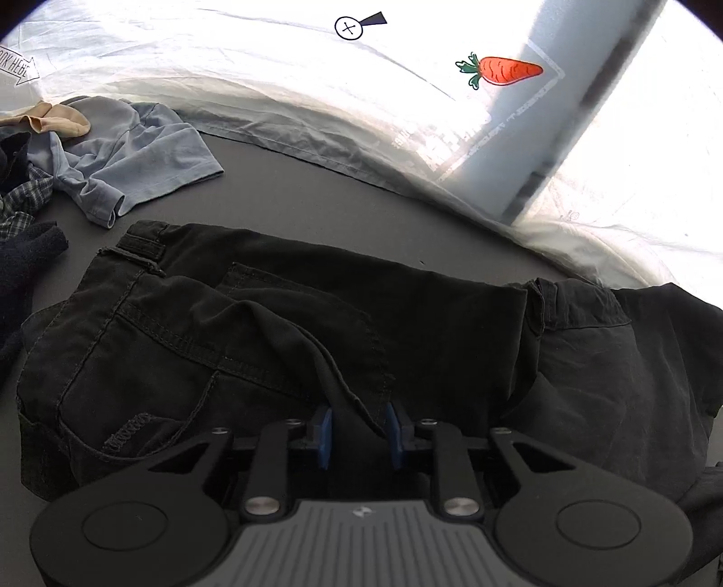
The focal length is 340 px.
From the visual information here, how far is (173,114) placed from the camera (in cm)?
32.0

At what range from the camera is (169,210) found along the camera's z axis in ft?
0.862

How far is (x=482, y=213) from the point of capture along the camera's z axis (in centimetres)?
33.4

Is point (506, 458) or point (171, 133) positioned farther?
point (171, 133)

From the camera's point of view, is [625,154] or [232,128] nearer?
[625,154]

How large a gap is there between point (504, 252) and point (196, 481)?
13.63 inches

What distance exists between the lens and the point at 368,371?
17.9cm

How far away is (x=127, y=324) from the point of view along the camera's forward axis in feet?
0.548

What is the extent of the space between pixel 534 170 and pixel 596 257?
139 millimetres

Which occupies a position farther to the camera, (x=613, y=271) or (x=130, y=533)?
(x=613, y=271)

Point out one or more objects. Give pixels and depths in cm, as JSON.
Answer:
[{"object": "light blue shirt", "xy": [136, 154], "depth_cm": 25.7}, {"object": "dark grey table", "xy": [316, 199], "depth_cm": 30.5}]

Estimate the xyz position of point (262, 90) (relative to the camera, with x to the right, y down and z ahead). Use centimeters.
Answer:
(-11.0, -26.6, 30.1)

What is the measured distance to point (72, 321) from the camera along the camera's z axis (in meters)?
0.154

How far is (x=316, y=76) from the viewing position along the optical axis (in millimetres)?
276

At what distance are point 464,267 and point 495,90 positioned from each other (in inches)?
6.90

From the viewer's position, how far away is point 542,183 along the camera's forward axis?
0.288 m

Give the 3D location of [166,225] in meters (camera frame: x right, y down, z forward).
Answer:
(-0.146, -0.076, 0.216)

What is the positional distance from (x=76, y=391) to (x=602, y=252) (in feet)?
1.633
